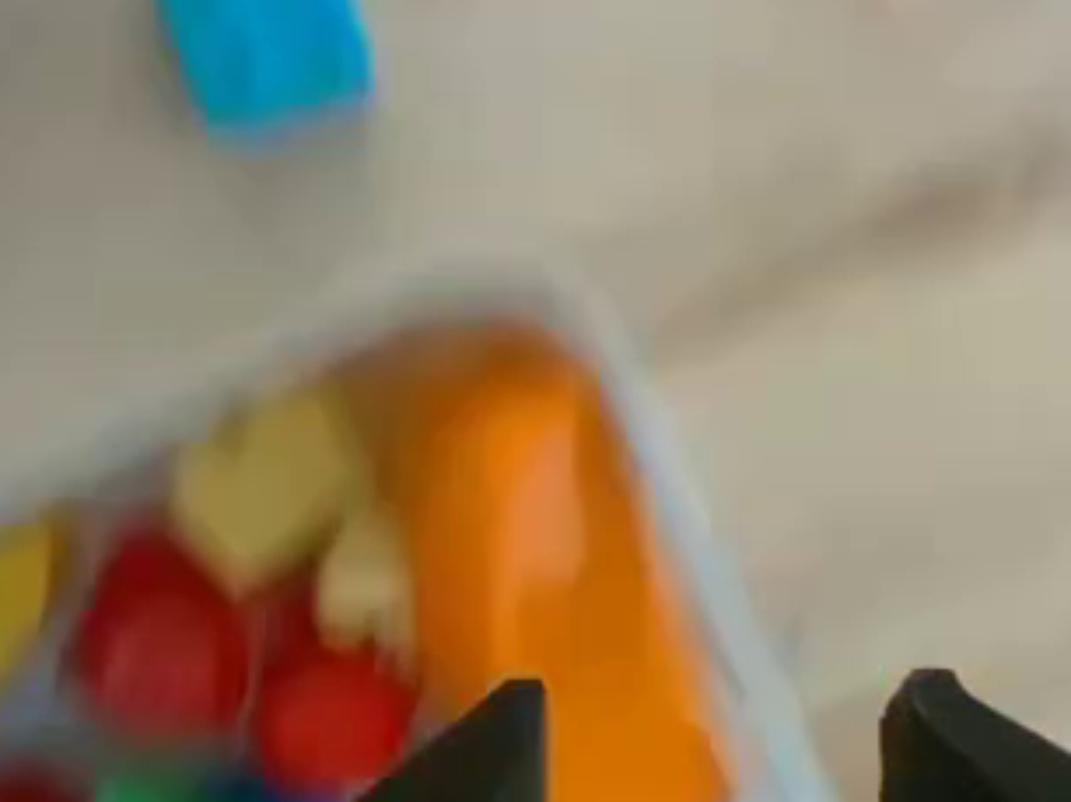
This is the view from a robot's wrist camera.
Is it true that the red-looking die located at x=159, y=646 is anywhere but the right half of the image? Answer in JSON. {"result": "yes"}
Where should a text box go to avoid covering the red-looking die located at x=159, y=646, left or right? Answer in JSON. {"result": "right"}
